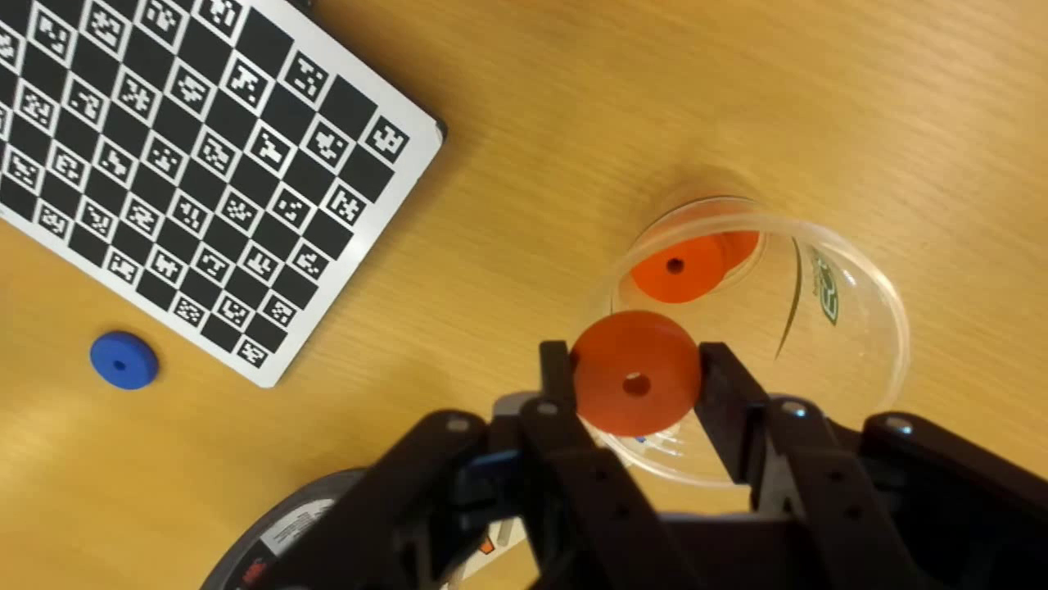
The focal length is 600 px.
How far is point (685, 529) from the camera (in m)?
0.094
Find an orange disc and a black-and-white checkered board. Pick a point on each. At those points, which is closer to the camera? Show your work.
Orange disc: at (634, 353), depth ~ 15.4 cm
Black-and-white checkered board: at (219, 154), depth ~ 27.4 cm
Comparison: 15.4 < 27.4
Closer to the camera: orange disc
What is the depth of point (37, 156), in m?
0.295
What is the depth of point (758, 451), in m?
0.131
